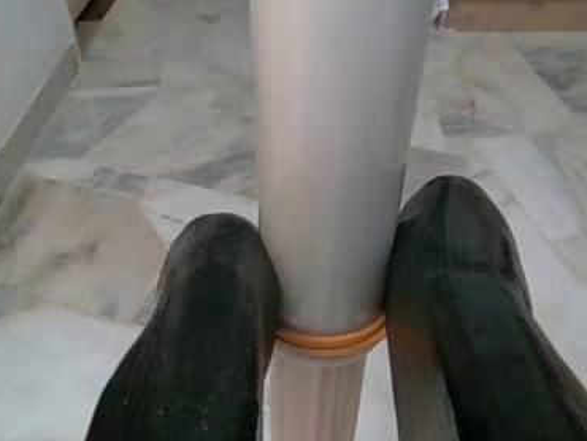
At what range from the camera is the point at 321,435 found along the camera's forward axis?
124 mm

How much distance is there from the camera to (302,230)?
0.090m

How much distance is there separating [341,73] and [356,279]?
33mm

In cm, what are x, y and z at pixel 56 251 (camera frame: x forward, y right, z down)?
(125.3, -46.2, 6.1)

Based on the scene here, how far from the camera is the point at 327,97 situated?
0.078m

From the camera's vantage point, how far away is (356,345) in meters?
0.105

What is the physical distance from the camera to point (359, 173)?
0.278 ft

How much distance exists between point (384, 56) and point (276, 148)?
0.060ft

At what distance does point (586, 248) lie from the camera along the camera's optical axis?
123.6 cm

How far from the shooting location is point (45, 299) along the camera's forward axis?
115.9 centimetres

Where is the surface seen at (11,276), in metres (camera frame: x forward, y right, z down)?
(1.202, -0.528, 0.106)

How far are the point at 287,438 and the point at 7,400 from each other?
3.321 feet

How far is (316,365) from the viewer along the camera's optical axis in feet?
0.354

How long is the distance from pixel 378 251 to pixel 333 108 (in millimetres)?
25

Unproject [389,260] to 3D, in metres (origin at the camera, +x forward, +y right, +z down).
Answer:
(0.098, 0.014, 0.006)

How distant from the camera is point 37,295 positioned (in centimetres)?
116.6

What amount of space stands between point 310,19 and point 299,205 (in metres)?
0.025
